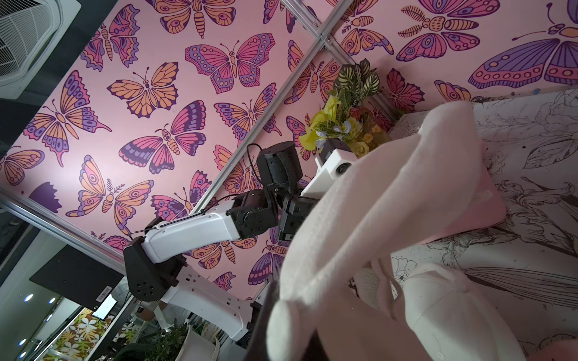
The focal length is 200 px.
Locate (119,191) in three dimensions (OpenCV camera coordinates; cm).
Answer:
(-56.4, 4.5, 69.4)

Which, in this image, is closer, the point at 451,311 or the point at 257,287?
the point at 451,311

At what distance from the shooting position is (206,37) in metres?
0.671

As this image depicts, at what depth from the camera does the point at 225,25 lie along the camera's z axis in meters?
0.674

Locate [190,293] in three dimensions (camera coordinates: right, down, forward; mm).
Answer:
(-194, 226, 421)

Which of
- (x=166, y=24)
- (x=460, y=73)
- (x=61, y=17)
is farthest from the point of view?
(x=61, y=17)

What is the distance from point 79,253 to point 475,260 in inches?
46.39

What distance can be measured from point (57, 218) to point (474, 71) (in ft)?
4.131

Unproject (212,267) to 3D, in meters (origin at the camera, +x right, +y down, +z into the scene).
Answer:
(-0.280, 0.327, 0.790)

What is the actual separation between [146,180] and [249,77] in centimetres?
49.2

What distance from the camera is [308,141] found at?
0.609m

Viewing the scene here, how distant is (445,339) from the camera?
223 mm

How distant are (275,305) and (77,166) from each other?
2.935ft

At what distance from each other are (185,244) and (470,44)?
70.6 centimetres

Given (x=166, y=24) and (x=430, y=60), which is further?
(x=166, y=24)

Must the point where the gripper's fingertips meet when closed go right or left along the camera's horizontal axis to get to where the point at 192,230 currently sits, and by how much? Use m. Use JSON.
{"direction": "left", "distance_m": 0.167}

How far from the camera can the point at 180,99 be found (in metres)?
0.685

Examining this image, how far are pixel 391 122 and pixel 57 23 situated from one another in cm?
252.9

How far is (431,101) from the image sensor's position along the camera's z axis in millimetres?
639

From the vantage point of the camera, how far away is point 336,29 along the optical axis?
0.669 m

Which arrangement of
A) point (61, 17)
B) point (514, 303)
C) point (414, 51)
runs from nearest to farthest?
point (514, 303), point (414, 51), point (61, 17)

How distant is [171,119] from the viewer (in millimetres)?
690

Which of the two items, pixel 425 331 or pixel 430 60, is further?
pixel 430 60

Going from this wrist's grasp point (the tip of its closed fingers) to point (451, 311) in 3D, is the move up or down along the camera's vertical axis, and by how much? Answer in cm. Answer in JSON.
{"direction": "down", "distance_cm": 9.3}

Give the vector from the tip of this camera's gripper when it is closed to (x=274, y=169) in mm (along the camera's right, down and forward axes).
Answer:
(-17, -62, 239)

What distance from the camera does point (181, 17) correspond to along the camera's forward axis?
2.136ft

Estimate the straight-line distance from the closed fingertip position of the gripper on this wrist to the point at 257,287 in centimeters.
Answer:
83.9
